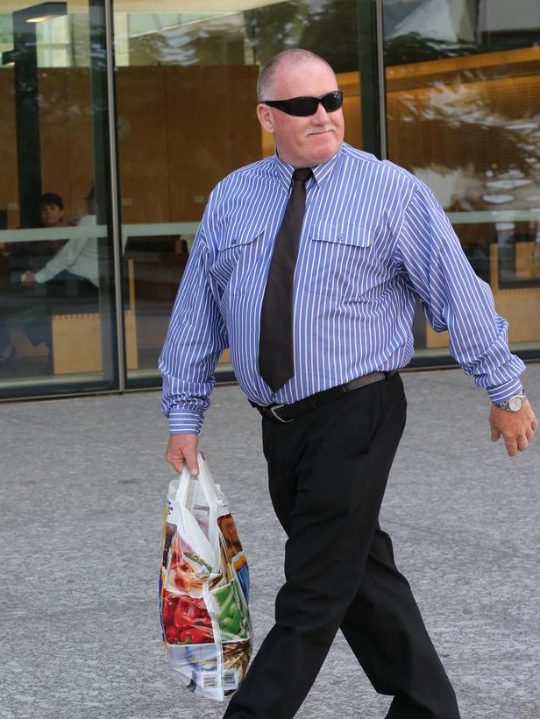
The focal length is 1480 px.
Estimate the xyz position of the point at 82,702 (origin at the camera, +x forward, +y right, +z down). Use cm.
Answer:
(451, -57, 105)

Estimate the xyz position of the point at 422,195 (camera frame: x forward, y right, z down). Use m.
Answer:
(3.77, 0.39, -0.42)

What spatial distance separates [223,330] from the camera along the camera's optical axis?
13.3 feet

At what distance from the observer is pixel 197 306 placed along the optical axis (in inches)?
157

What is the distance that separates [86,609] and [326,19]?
8606 millimetres

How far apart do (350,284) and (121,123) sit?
906cm

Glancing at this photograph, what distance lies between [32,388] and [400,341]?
8799 mm

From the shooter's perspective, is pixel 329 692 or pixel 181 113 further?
pixel 181 113

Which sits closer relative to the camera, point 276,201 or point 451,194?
point 276,201

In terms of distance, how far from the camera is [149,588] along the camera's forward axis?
5.85m

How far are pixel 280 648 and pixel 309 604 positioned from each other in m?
0.13

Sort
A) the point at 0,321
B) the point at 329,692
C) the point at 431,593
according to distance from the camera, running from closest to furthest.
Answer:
1. the point at 329,692
2. the point at 431,593
3. the point at 0,321

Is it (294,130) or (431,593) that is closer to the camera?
(294,130)

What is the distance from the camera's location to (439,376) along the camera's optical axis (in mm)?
12870

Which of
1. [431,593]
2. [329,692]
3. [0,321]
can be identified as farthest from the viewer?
[0,321]

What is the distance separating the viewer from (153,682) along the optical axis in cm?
468

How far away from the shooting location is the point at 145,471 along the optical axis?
8516 mm

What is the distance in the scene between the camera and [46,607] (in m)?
5.62

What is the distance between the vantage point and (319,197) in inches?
149

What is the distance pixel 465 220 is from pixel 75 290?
3.70m

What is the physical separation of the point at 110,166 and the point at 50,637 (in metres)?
7.68

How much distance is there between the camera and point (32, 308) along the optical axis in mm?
12409

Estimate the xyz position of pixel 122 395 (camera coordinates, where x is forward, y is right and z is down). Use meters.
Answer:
(12.38, -1.23, 0.30)
